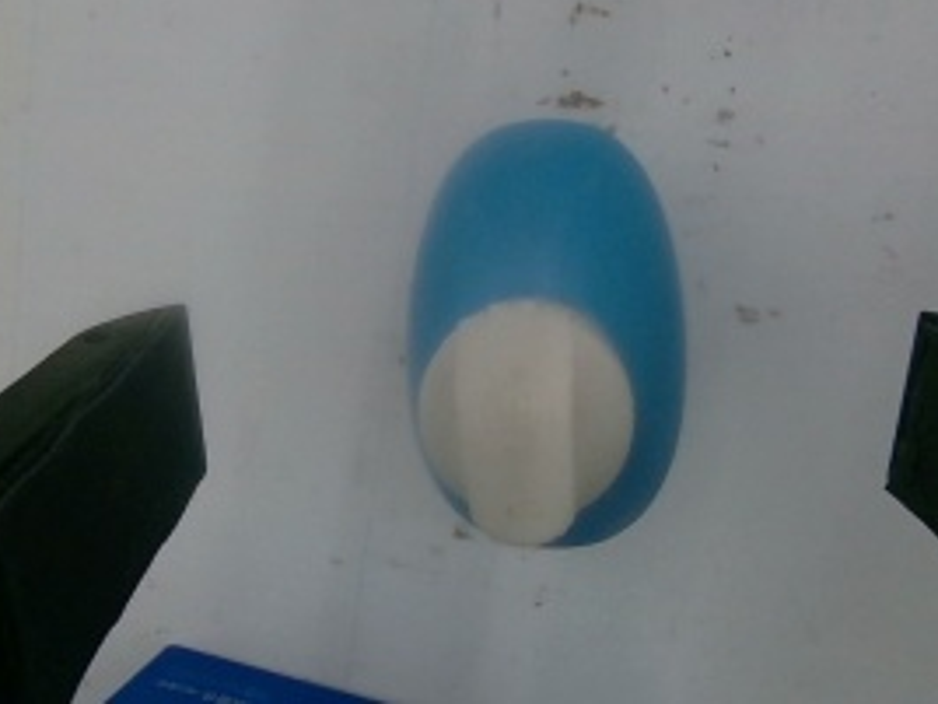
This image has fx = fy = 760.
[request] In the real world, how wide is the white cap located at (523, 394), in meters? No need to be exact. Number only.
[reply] 0.03
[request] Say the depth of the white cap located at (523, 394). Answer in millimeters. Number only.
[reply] 107
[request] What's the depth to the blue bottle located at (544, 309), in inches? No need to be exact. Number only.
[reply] 5
